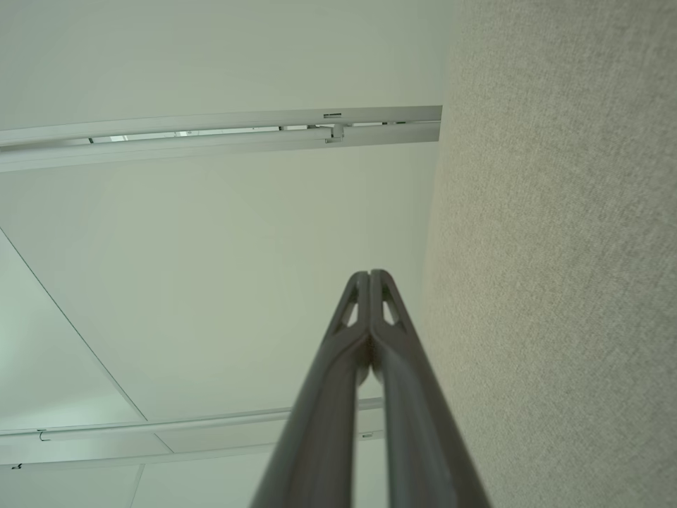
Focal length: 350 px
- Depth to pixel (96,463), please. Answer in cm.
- 135.0 cm
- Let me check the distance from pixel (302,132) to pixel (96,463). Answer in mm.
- 1508 mm
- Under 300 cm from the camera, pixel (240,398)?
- Yes
